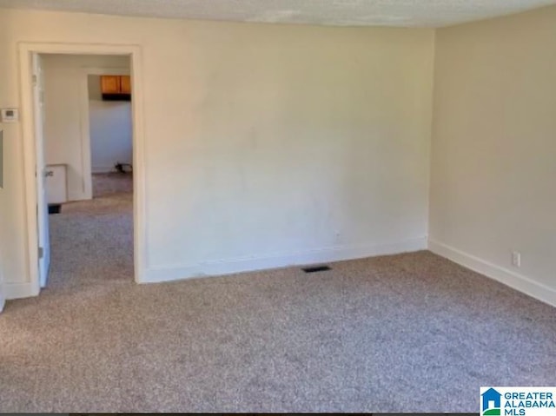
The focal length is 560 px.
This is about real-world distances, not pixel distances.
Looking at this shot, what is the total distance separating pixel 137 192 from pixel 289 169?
4.62ft

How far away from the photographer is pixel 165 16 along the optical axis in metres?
4.49

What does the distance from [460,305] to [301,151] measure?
77.5 inches

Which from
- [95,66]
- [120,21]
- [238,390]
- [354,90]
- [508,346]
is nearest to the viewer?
[238,390]

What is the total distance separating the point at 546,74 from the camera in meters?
4.26

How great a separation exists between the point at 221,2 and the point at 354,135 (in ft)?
6.82

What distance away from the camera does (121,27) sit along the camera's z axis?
4.47 meters

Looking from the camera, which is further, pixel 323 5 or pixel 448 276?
pixel 448 276

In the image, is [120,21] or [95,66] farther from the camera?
[95,66]

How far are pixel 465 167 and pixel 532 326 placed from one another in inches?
70.0

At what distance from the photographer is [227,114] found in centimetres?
492

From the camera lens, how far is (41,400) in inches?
117

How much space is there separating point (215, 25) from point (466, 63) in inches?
90.0

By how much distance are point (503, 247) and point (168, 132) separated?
3047mm

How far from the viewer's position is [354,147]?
5441 mm

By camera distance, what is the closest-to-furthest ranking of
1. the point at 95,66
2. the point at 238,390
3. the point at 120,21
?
the point at 238,390 → the point at 120,21 → the point at 95,66

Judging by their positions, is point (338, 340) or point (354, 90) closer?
point (338, 340)

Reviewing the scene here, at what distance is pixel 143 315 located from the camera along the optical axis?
4.13 meters

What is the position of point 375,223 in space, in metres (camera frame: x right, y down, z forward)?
(0.99, 0.16, 5.68)

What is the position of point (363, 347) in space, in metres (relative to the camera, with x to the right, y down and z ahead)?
(0.55, 0.90, 3.62)

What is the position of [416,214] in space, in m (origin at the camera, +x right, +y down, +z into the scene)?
(1.44, 0.06, 5.83)

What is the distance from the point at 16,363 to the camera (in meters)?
3.37

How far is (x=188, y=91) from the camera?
15.6 feet
